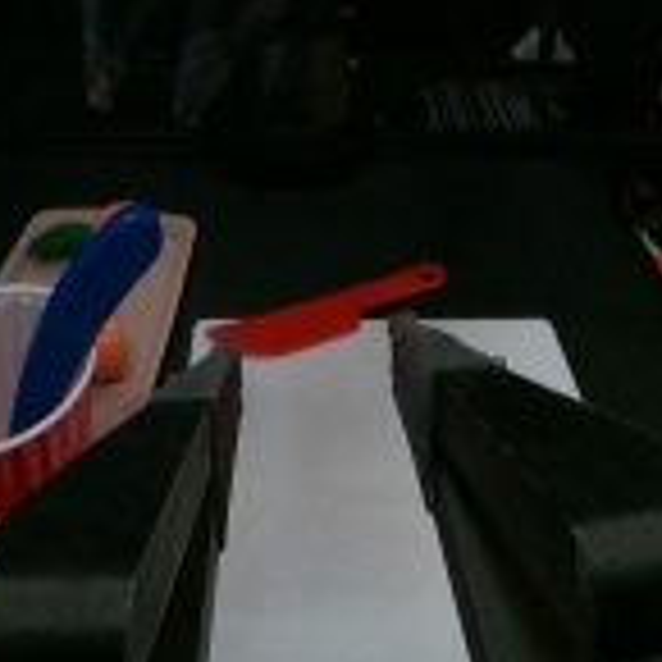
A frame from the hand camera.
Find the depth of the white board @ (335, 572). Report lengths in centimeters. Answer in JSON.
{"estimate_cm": 40.4}
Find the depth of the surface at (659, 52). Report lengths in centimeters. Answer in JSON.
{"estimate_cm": 92.0}
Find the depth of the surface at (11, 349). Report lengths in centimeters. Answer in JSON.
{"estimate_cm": 37.5}
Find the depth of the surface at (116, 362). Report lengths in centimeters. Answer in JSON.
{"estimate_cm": 48.2}
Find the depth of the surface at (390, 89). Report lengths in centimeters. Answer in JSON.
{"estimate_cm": 81.3}
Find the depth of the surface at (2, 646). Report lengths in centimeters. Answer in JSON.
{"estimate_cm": 7.1}
